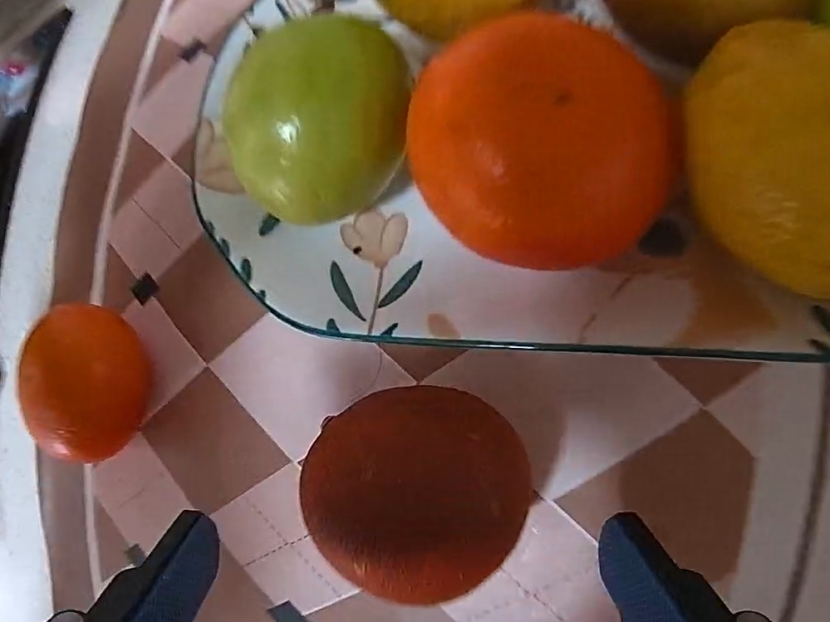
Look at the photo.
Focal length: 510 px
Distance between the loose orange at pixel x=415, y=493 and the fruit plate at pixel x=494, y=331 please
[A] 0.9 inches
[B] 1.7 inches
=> [B]
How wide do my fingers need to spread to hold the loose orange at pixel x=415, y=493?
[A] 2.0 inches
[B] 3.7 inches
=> [A]
